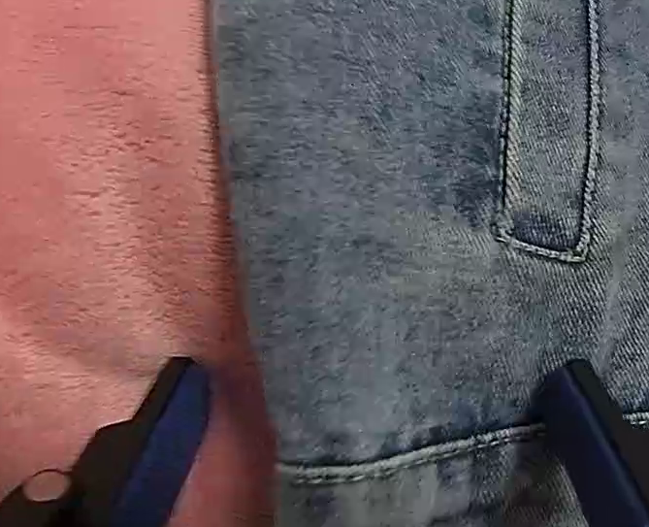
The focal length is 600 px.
> Between the spot at pixel (295,378) and the spot at pixel (632,220), what's closest to the camera?
[A] the spot at pixel (632,220)
[B] the spot at pixel (295,378)
[B]
> Distance from camera: which is greater, the spot at pixel (93,399) or the spot at pixel (605,78)?
[A] the spot at pixel (605,78)
[B] the spot at pixel (93,399)
[A]
> If I'm looking through this camera, how far away is the spot at pixel (555,217)?
[A] 7.7 centimeters
[B] 11.8 centimeters
[B]
> Distance of the spot at pixel (448,348) from the lens?
[A] 10.7 centimeters
[B] 5.4 centimeters
[A]
> In this picture, how far from the camera is the spot at pixel (538,506)?
[A] 11.5 centimeters
[B] 5.7 centimeters
[A]
> Measure the straight-line distance from the spot at pixel (295,378) to the spot at pixel (555,217).
[A] 9.0 centimeters
[B] 12.9 centimeters
[C] 6.3 centimeters
[C]
